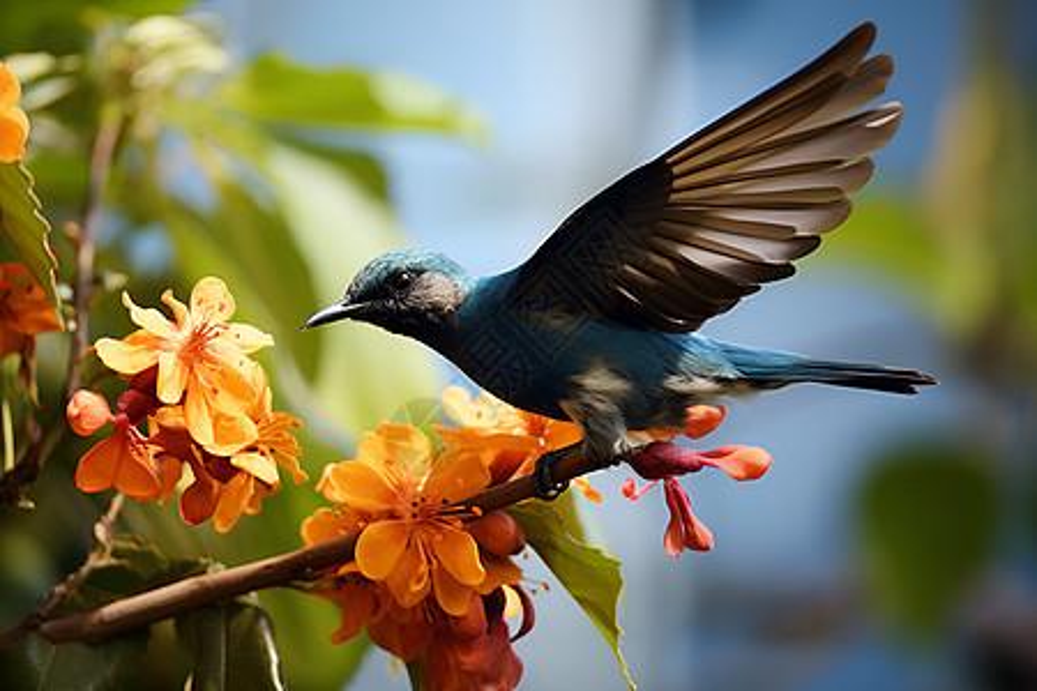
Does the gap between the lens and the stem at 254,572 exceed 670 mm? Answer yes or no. No
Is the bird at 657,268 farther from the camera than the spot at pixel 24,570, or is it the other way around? The spot at pixel 24,570
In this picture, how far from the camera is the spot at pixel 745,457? 281 mm
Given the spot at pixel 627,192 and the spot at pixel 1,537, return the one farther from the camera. The spot at pixel 1,537
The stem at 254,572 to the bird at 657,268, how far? 89 mm
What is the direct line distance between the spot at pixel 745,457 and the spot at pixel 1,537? 213 mm
